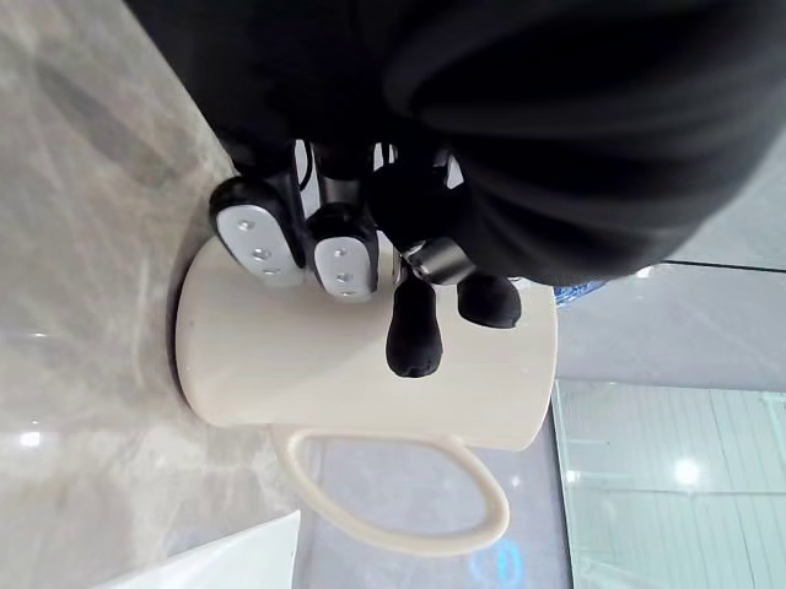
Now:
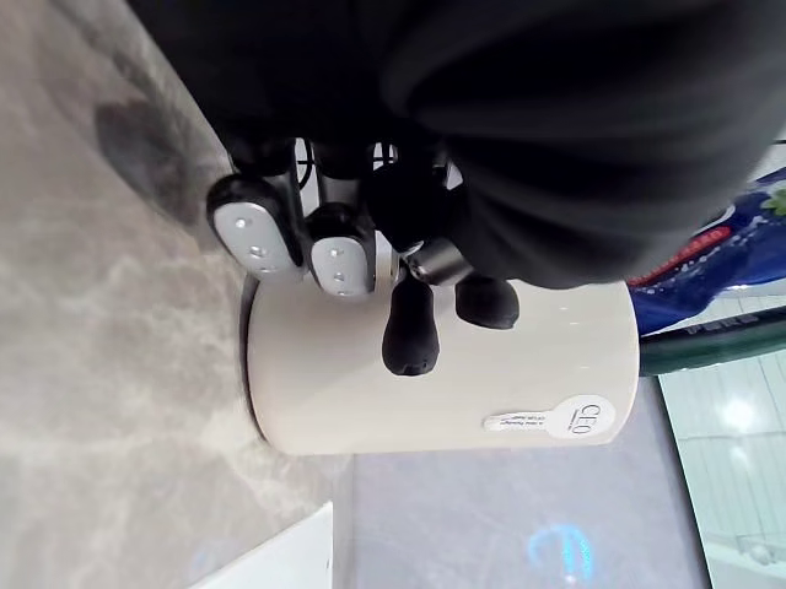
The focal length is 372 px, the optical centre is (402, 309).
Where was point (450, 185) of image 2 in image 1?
on the gripper
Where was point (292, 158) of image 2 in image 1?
on the gripper
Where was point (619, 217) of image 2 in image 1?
on the gripper
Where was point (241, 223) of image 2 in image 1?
on the gripper
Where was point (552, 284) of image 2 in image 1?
on the gripper
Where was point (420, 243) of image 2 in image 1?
on the gripper
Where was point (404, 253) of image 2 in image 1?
on the gripper
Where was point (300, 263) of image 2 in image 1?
on the gripper
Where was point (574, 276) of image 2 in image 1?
on the gripper
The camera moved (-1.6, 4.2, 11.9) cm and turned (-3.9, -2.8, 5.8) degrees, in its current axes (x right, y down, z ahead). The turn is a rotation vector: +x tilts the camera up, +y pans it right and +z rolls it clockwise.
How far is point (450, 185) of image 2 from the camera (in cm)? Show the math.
Match in image 1: it moves with the camera, so can't triangulate
Depth ≈ 9.2 cm
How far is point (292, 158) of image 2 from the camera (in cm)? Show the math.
Match in image 1: it moves with the camera, so can't triangulate
Depth ≈ 8.7 cm
